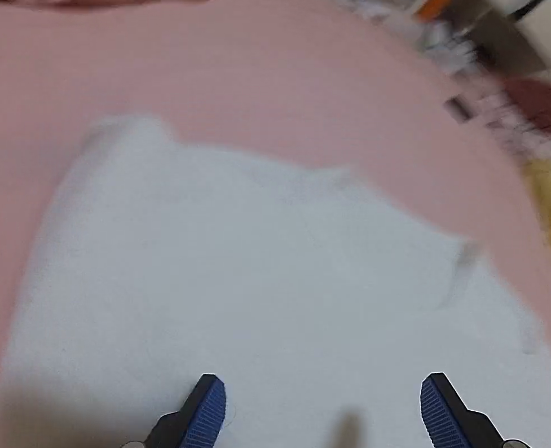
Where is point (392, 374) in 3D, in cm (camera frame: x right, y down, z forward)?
(6.3, 8.1, 16.9)

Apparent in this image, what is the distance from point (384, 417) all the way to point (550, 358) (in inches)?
10.08

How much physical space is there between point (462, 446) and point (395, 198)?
0.258 metres

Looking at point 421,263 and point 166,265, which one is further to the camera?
point 421,263

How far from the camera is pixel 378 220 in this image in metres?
0.252

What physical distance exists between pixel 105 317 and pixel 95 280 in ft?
0.055

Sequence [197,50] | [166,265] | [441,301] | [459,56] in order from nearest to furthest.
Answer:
[166,265] < [441,301] < [197,50] < [459,56]

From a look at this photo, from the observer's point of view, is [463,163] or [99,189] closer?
[99,189]

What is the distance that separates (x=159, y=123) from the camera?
206 mm

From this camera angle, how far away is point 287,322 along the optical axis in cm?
16.0

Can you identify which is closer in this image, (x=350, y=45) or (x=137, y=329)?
(x=137, y=329)

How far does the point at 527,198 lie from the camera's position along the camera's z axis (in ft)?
2.039

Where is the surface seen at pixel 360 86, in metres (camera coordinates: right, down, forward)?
(0.112, -0.198, 0.455)

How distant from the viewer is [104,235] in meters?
0.143

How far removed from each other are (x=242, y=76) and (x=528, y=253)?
0.463 meters

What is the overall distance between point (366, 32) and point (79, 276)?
2.845 feet

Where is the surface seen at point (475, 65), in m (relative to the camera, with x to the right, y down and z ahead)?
(0.831, -0.746, 1.241)

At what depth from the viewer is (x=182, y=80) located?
0.270m

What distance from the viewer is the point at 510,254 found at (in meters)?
0.381

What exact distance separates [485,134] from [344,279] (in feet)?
2.552

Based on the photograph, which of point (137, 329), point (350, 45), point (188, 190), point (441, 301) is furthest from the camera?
point (350, 45)

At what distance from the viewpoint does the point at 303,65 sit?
0.407 metres

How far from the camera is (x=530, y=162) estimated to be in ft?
2.426
